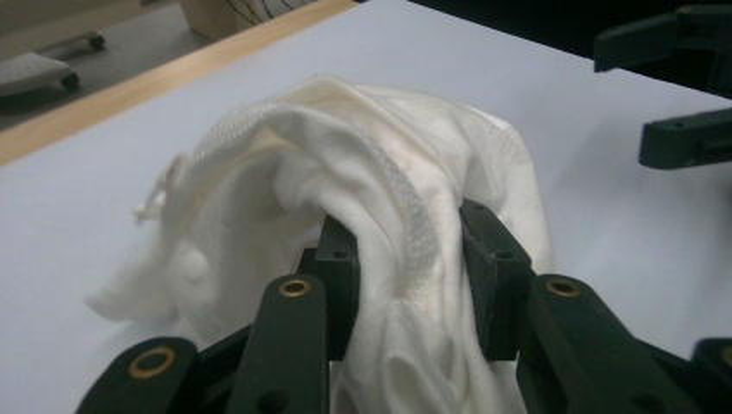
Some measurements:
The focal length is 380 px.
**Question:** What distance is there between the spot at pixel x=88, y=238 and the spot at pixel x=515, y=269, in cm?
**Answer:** 27 centimetres

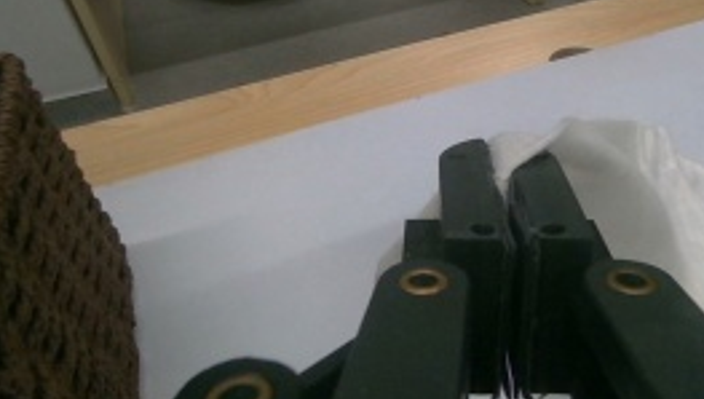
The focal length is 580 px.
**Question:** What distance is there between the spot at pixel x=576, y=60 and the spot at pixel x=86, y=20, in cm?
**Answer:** 120 centimetres

